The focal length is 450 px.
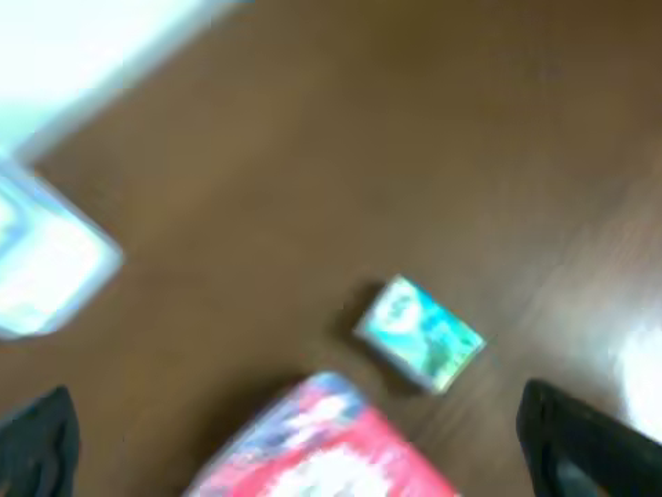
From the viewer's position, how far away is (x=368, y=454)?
259 mm

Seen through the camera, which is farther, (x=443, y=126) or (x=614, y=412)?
(x=443, y=126)

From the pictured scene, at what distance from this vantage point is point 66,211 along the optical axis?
34.3 centimetres

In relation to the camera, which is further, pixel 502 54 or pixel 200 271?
pixel 502 54

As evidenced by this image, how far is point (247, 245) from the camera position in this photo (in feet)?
1.142

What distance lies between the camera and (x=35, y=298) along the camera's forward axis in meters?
0.309

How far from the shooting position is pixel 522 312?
0.352m

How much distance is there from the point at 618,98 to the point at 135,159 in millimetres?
433

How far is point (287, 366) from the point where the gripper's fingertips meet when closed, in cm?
23.5

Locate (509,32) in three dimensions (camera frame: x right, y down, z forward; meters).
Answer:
(0.169, -0.206, 0.437)

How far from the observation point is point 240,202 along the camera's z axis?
35.8 centimetres

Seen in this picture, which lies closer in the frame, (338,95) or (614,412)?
(614,412)

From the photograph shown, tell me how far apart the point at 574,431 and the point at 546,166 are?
364 mm

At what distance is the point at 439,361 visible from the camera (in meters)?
0.305

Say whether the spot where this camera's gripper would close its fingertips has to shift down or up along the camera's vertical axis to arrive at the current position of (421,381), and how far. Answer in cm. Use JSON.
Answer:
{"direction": "down", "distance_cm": 5.7}

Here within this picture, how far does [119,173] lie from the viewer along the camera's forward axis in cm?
35.7

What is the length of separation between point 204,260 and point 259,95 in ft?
0.510

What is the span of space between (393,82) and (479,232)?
0.155 metres

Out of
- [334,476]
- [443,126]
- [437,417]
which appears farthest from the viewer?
[443,126]

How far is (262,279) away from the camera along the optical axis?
1.118 ft

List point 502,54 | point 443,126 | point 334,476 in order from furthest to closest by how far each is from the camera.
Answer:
point 502,54 > point 443,126 > point 334,476

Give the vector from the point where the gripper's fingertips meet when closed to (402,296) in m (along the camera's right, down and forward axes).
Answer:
(0.056, -0.001, 0.219)

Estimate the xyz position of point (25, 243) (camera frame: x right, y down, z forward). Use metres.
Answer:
(-0.198, -0.003, 0.276)

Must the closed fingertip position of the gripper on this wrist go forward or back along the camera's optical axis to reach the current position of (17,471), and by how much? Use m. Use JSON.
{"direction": "back", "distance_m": 0.018}

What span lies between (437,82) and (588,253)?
0.634ft

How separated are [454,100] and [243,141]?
191 mm

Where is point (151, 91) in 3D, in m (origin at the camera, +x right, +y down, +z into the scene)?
(-0.158, -0.138, 0.383)
